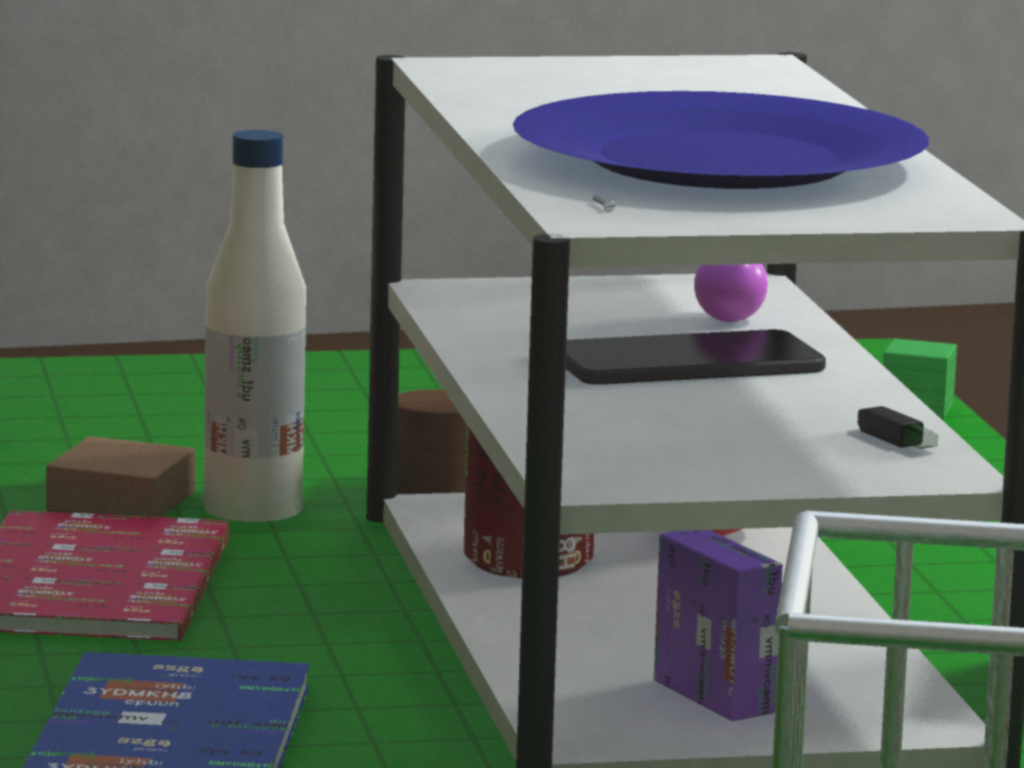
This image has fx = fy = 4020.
depth to the ball at (731, 290) (m)	2.3
farther target (pixel (781, 553), pixel (306, 99))	pixel (306, 99)
the book at (105, 573) depth value (m)	2.3
